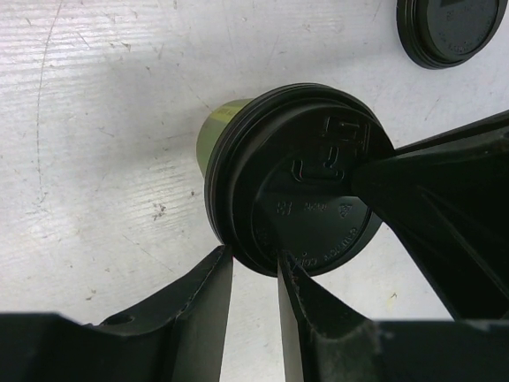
> find the forward offset of the black lid seen at (x=442, y=33) from the fingertips along the gripper's axis
(A) 0.078 meters (B) 0.290 meters (C) 0.188 meters (D) 0.121 meters
(C) 0.188 meters
> Lateral shift needed to align the end effector with the black lid seen at (x=442, y=33)?
(A) left by 0.134 meters (B) right by 0.134 meters
(B) right by 0.134 meters
